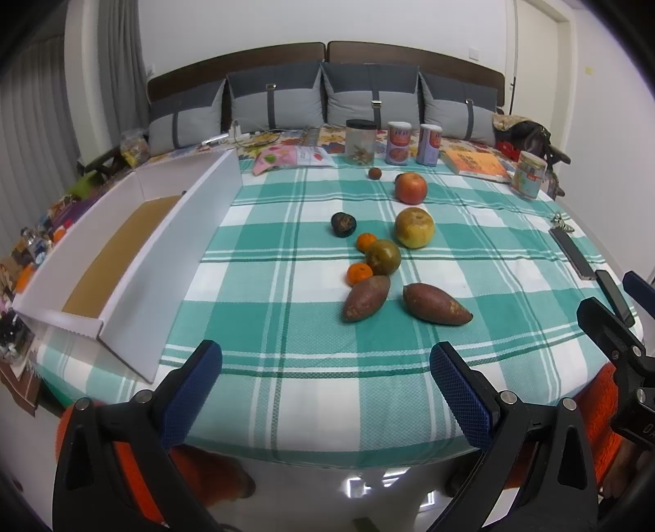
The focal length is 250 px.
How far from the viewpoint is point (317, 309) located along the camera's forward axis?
0.984 ft

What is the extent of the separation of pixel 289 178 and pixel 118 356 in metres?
0.52

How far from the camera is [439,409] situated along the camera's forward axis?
20.2 centimetres

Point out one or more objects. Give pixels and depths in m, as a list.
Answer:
- green-brown fruit [383,257]: 0.311 m
- long white box [135,241]: 0.415 m
- printed tin [530,174]: 0.476 m
- jar [360,141]: 0.595 m
- book [475,164]: 0.618 m
- red apple [410,188]: 0.450 m

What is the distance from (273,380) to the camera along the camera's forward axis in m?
0.23

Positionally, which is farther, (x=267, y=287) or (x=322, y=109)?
(x=322, y=109)

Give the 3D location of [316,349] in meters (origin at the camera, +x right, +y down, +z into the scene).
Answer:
(-0.008, 0.084, 0.261)

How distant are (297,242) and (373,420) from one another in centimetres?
28.0

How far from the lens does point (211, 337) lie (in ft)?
0.89

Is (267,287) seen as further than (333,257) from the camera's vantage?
No

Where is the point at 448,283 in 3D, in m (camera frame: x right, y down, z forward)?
(0.173, 0.017, 0.322)

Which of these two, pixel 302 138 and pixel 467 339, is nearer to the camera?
pixel 467 339

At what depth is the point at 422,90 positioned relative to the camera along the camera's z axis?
1.18 meters

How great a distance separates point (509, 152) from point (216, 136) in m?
1.77

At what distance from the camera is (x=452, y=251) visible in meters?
0.37

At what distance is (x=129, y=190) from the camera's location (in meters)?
0.48

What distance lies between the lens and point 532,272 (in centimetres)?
32.9

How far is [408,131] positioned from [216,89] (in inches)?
51.03
